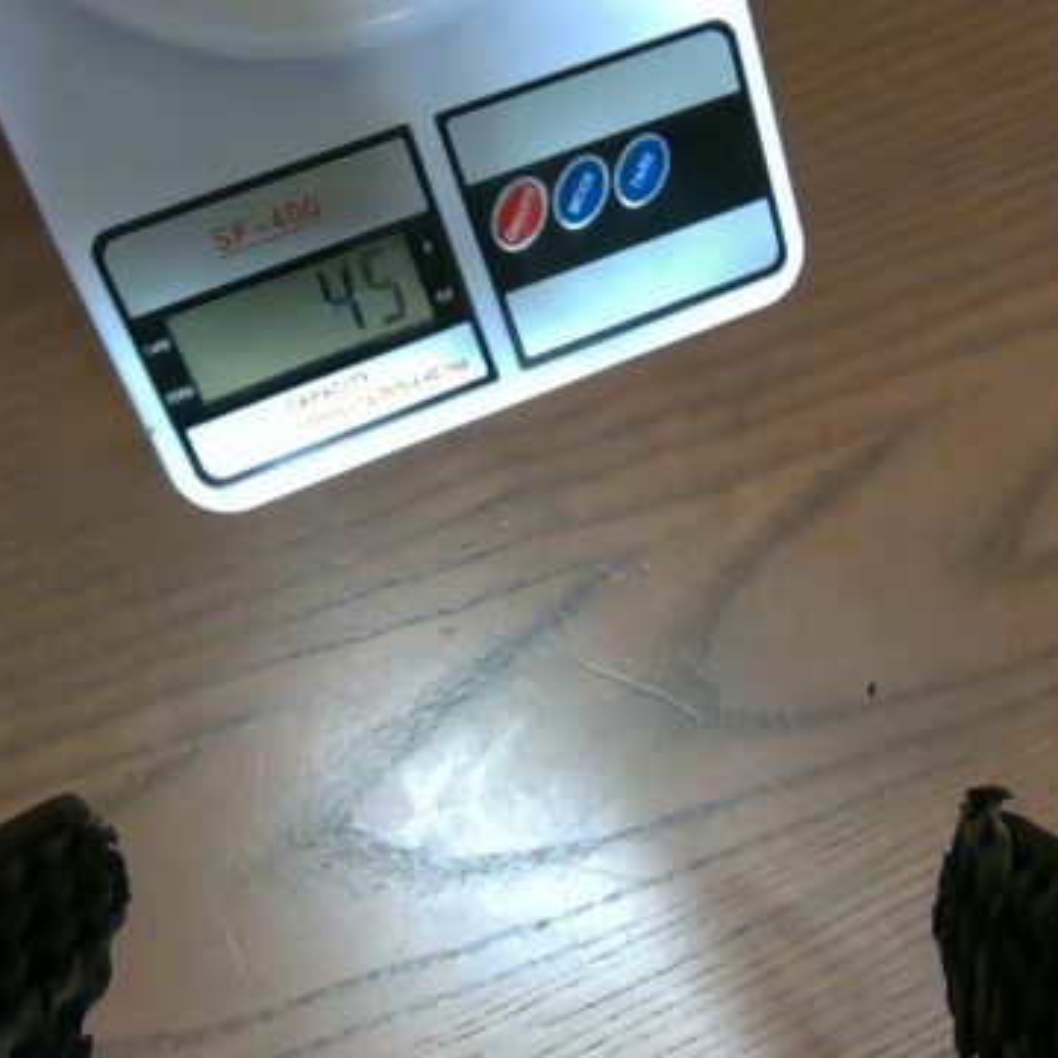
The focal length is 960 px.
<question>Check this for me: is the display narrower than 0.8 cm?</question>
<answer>No</answer>
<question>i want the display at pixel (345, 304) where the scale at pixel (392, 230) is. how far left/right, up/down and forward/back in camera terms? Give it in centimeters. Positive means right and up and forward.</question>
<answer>(1.0, 1.5, -0.2)</answer>
